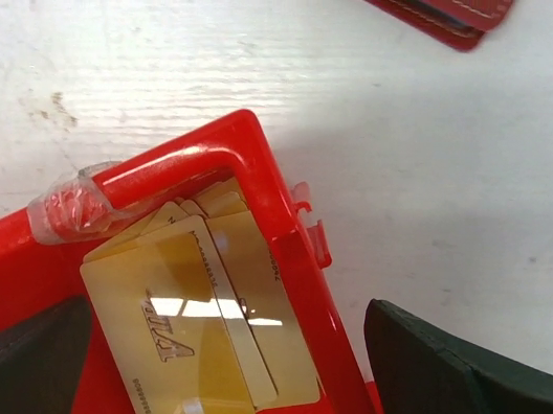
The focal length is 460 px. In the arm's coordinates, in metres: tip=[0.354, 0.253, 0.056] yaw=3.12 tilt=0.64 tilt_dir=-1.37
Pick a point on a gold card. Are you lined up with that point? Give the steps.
Gold card: at (148, 281)
Going straight down, the gripper lands at: (226, 305)
Gap right in the image: about -0.025 m
Gap up in the image: about 0.008 m
Image right, in the arm's axes = (cos(yaw), sin(yaw)) = (cos(3.12), sin(3.12)) = (-1.000, 0.022)
Image up, in the arm's axes = (-sin(yaw), cos(yaw)) = (-0.022, -1.000)
Move = gap right * image right + gap up * image up = -0.025 * (-1.000, 0.022) + 0.008 * (-0.022, -1.000) = (0.025, -0.009) m
New position = tip + move = (0.354, 0.253) + (0.025, -0.009) = (0.379, 0.244) m
Distance to move = sqrt(0.025^2 + (-0.009)^2) = 0.027 m
Lined up (within 0.02 m)? 0.027 >= 0.02, so no
